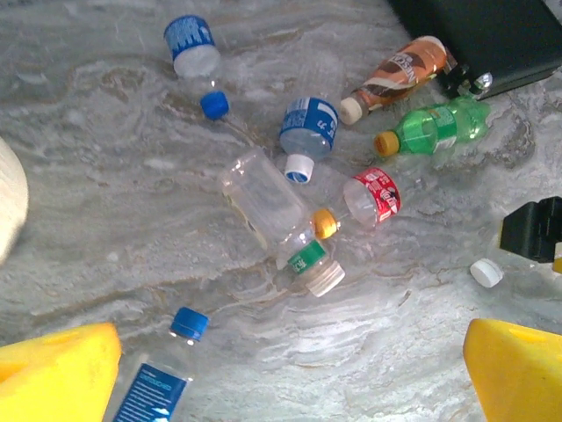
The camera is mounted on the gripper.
Q: If the white bottle at (x=276, y=214) shifted slightly right in the frame, would the horizontal distance between the white bottle at (x=276, y=214) and the green bottle at (x=434, y=127) shrink?
A: yes
Q: Which way should the green bottle at (x=434, y=127) slide to reach the nearer side edge of the photo, right or left?
A: right
